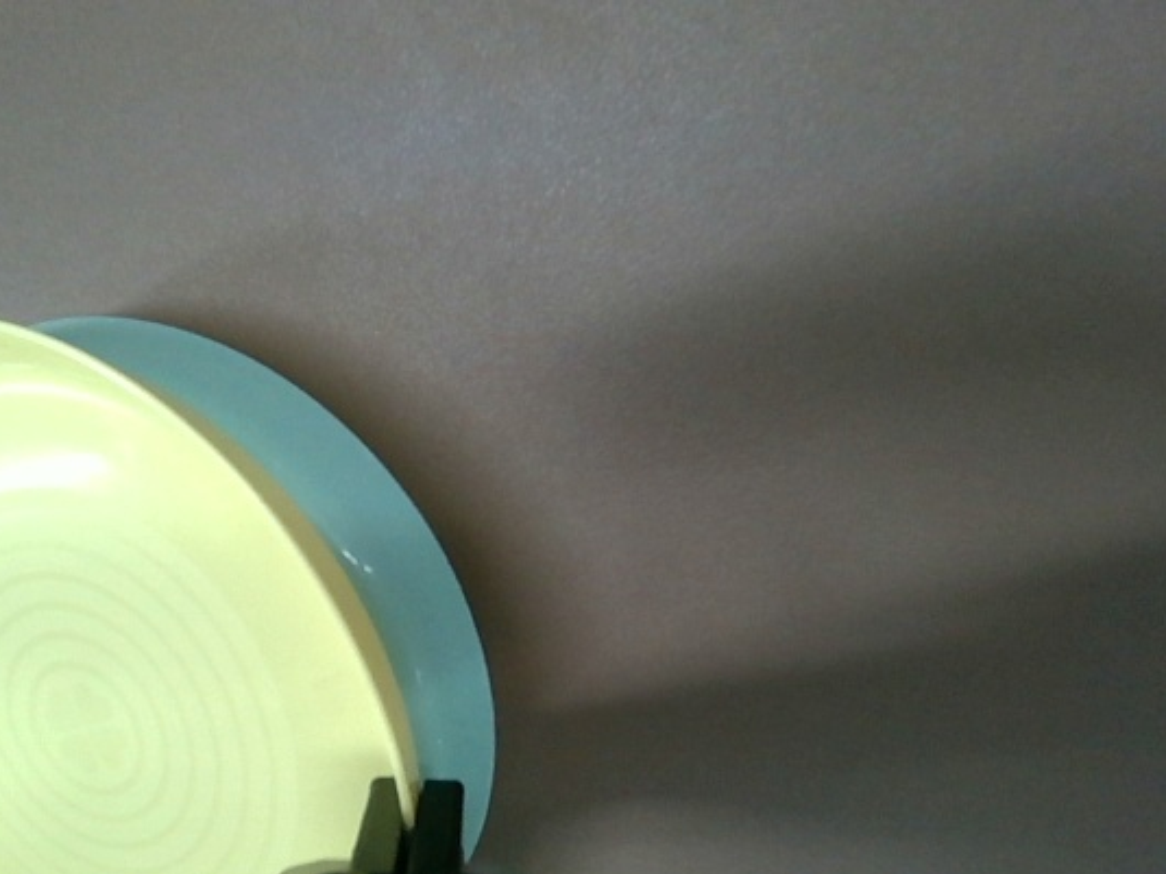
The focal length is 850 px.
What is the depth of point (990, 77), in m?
0.127
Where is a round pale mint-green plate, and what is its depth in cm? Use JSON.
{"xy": [354, 489], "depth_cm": 17.4}
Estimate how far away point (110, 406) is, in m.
0.165
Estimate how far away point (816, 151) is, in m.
0.137
